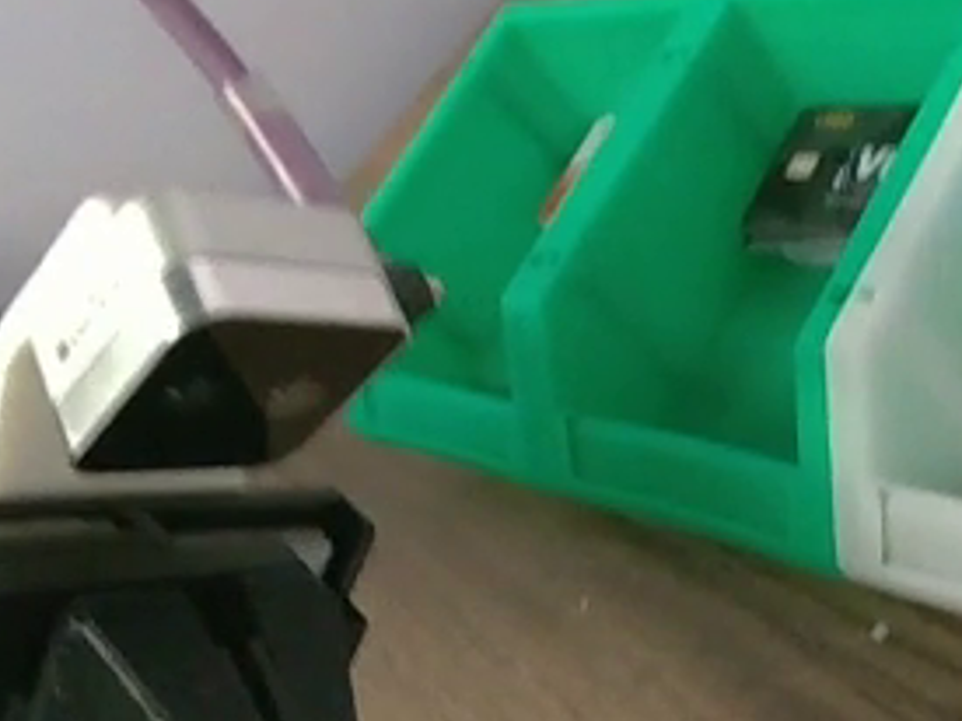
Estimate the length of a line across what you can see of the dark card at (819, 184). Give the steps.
Actual size ≈ 5.8 cm
Endpoints: (781, 255), (860, 111)
Size in the image = √((860 - 781)² + (255 - 111)²) = 164 px
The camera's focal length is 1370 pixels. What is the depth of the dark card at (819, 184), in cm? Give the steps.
Distance = focal length · actual size / size in the image = 1370 · 5.8 / 164 = 48.5 cm
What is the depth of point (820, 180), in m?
0.464
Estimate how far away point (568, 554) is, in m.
0.478
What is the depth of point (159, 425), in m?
0.199
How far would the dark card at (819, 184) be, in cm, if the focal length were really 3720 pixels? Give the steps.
Distance = focal length · actual size / size in the image = 3720 · 5.8 / 164 = 131.6 cm
